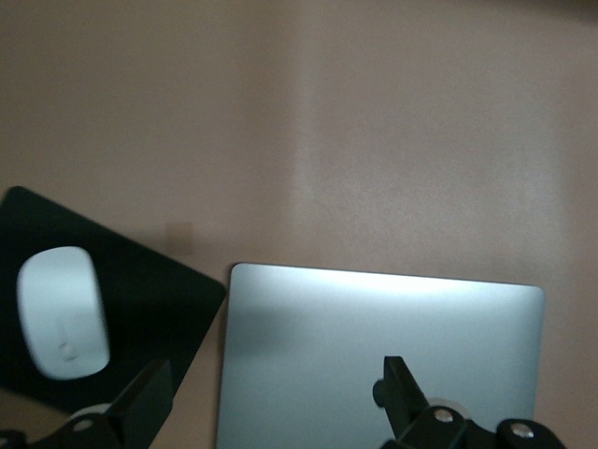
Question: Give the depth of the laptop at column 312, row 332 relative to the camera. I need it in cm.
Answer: 32.9 centimeters

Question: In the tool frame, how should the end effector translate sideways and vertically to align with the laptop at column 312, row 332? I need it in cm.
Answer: 2.0 centimeters right, then 4.7 centimeters down

